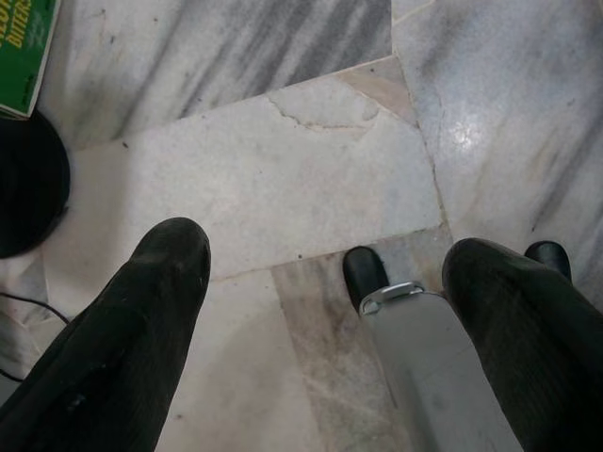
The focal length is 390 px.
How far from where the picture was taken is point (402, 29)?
0.620 metres

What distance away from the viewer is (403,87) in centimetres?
62.5

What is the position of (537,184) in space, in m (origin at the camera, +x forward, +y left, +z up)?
(0.620, -0.377, 0.069)

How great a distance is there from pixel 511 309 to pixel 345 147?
58.5 centimetres

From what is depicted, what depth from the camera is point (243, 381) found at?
680mm

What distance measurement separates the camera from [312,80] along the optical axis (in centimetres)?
63.7

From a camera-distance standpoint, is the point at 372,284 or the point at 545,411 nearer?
the point at 545,411

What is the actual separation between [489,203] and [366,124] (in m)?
0.241

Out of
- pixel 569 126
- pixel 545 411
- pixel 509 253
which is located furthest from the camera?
pixel 569 126

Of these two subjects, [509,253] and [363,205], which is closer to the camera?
[509,253]

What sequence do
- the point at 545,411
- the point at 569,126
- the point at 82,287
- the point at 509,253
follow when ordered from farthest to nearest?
the point at 82,287, the point at 569,126, the point at 509,253, the point at 545,411

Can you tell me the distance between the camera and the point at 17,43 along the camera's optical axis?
1.971 feet

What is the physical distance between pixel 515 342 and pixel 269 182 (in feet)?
1.962

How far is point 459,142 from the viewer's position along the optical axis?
0.625 m

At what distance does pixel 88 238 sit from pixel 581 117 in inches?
33.97

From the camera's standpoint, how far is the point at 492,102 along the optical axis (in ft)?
2.024

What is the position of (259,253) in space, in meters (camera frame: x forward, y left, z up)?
(0.662, 0.080, -0.047)

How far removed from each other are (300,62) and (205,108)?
0.179m

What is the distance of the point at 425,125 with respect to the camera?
62.7 cm

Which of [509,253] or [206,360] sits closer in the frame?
[509,253]

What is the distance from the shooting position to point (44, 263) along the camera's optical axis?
0.699m

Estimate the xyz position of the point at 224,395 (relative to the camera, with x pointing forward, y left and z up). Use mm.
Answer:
(685, 146, -305)

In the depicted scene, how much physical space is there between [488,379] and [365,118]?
593 millimetres
